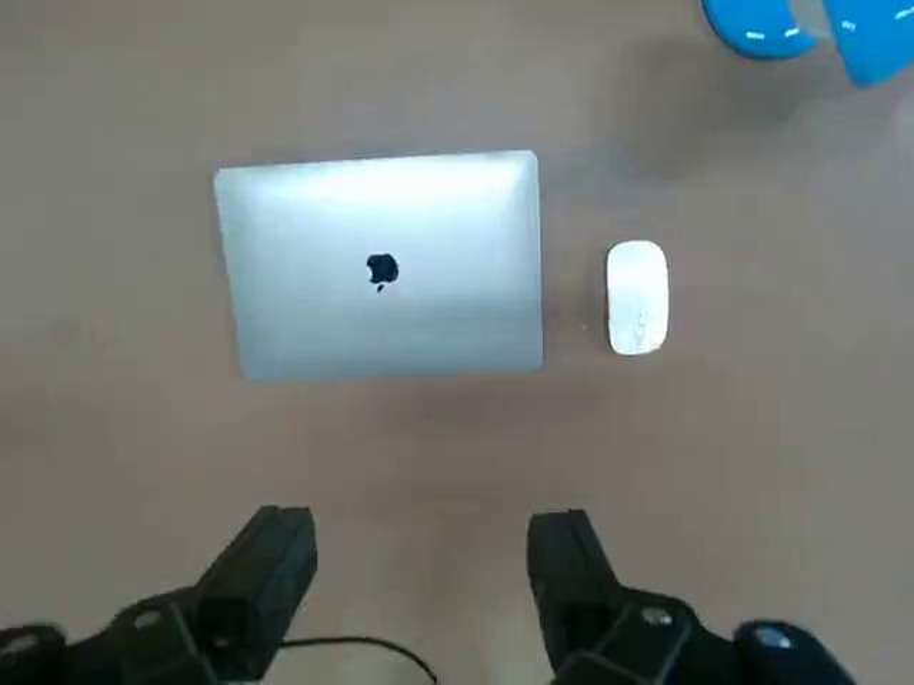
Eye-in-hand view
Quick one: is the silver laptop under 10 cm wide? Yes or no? No
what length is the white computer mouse Around 11.2 cm
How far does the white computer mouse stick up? Around 1.5 cm
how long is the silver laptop Around 30.5 cm
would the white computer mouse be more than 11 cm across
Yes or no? No
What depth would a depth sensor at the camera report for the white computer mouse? Around 53.0 cm
